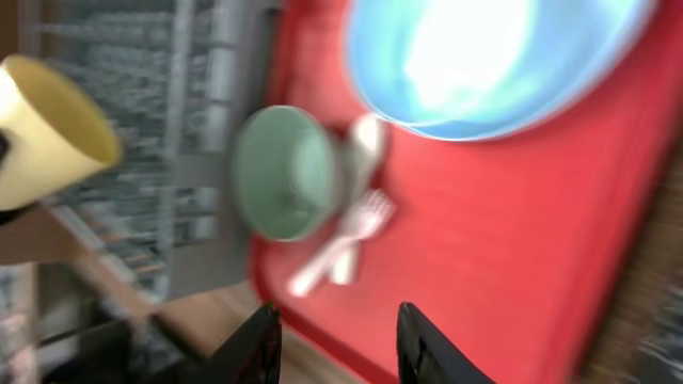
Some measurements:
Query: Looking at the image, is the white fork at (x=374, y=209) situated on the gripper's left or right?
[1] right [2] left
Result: 1
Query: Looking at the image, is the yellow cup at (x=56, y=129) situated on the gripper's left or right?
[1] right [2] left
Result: 2
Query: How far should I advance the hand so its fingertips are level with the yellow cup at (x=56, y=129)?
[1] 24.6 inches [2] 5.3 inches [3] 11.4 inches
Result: 2
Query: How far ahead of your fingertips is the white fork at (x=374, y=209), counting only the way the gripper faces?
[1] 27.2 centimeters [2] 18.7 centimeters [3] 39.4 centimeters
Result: 2
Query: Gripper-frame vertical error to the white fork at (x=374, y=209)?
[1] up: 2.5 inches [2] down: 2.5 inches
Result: 2
